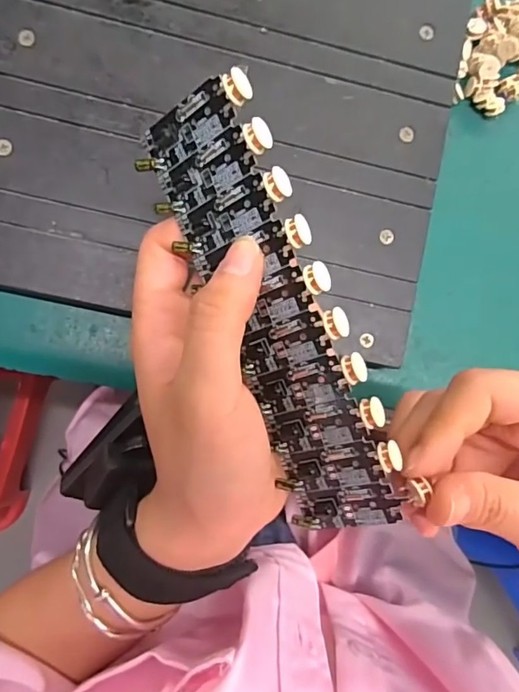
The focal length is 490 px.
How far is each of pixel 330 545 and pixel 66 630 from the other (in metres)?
0.18

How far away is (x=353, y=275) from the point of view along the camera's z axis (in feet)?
0.83

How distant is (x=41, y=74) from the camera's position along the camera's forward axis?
229 millimetres

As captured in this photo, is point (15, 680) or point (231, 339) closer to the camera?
point (231, 339)

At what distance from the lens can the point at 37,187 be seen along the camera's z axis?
22.7cm

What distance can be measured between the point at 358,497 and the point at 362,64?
8.23 inches

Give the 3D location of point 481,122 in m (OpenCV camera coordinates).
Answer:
(0.118, -0.120, 0.283)

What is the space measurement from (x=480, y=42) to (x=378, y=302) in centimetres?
14.9

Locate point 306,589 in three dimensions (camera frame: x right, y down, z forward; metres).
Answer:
(0.023, 0.125, 0.252)

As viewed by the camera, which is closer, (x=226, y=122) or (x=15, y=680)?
(x=226, y=122)

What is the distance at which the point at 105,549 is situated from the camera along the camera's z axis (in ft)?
0.63

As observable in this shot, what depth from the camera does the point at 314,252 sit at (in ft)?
0.81

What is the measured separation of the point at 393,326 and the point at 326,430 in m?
0.10

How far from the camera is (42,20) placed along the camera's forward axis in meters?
0.23

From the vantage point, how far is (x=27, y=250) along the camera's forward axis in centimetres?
22.5

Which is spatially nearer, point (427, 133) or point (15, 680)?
point (15, 680)

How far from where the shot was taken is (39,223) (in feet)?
0.74

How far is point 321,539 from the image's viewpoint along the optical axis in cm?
34.7

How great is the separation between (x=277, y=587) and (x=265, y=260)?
164 mm

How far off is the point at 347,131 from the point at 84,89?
0.425ft

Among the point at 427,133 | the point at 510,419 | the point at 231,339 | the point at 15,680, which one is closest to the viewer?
the point at 231,339

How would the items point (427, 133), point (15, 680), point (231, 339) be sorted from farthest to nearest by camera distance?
point (427, 133), point (15, 680), point (231, 339)

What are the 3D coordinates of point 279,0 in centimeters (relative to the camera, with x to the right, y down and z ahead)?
(0.9, -16.9, 25.0)
